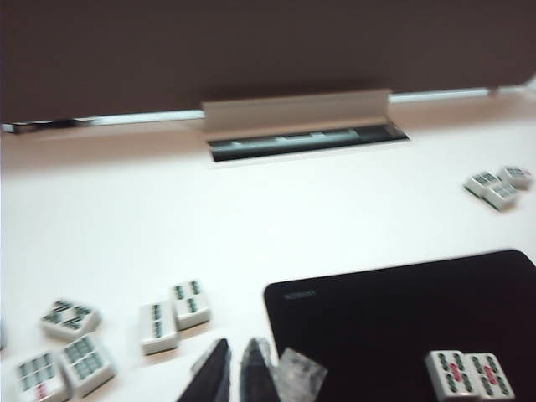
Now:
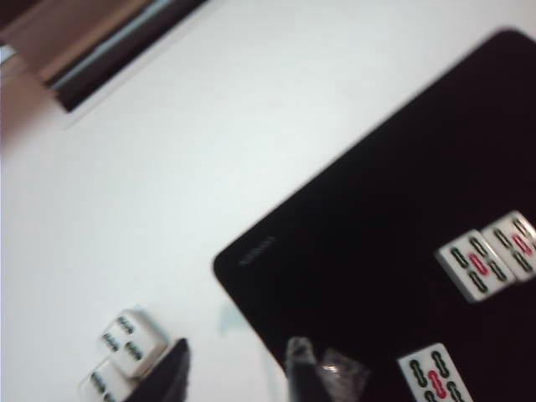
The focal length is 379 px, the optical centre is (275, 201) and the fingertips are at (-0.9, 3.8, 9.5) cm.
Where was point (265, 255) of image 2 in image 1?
[304, 299]
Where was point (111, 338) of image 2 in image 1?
[181, 291]
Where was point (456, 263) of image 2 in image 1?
[439, 363]
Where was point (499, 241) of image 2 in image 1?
[474, 365]
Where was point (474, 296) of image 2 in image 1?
[445, 391]
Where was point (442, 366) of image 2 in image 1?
out of view
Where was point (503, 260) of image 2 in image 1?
[474, 378]
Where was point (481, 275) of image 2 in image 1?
[455, 380]
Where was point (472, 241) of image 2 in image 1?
[455, 356]
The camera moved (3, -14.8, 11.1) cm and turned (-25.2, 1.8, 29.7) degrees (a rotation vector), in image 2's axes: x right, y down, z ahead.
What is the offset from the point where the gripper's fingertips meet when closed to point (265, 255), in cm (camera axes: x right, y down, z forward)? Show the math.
In image 1: (304, 299)
Lens distortion: small
Without the rotation = (304, 299) rotated by (25.2, -1.8, -29.7) degrees = (294, 113)
Disparity in y = 113 - 255 = -142 px
Pixels from centre = 113 - 201 = -88 px
Depth = (focal length * move down - pixels from centre * move ahead) / disparity = (379 * (-14.8) - (-88) * 11.1) / (-142) = (-5609.2 - (-976.8)) / (-142) = -4632.4 / (-142) = 32.6 cm
Right of the camera = (x - centre x) * depth / focal length = (265 - 275) * 32.6 / 379 = -0.9 cm
Down from the camera = (y - centre y) * depth / focal length = (255 - 201) * 32.6 / 379 = 4.6 cm
Offset = (right, down, depth) - fingertips = (-0.9, 4.6, 32.6) - (-0.9, 3.8, 9.5) = (0.0, 0.8, 23.1) cm
Is that point where the fingertips would close? no
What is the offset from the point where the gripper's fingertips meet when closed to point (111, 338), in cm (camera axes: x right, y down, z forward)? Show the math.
In image 1: (181, 291)
Lens distortion: small
Without the rotation = (181, 291) rotated by (25.2, -1.8, -29.7) degrees = (185, 166)
Disparity in y = 166 - 338 = -172 px
Pixels from centre = 166 - 201 = -35 px
Depth = (focal length * move down - pixels from centre * move ahead) / disparity = (379 * (-14.8) - (-35) * 11.1) / (-172) = (-5609.2 - (-388.5)) / (-172) = -5220.7 / (-172) = 30.4 cm
Right of the camera: about -12.9 cm
Down from the camera: about 10.8 cm
Offset = (right, down, depth) - fingertips = (-12.9, 10.8, 30.4) - (-0.9, 3.8, 9.5) = (-12.0, 7.0, 20.9) cm
Is that point where the fingertips would close? no
